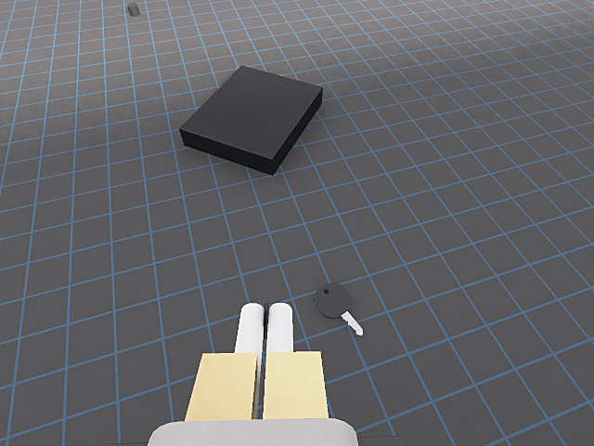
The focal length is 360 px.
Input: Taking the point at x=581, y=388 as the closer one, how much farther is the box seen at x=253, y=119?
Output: 126 mm
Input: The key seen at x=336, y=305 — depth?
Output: 270 mm
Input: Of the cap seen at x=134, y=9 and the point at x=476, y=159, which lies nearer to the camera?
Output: The point at x=476, y=159
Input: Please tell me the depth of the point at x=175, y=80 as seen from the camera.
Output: 445 mm
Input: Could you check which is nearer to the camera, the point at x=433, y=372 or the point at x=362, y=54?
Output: The point at x=433, y=372
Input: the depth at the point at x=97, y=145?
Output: 375 mm
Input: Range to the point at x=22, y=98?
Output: 422 mm
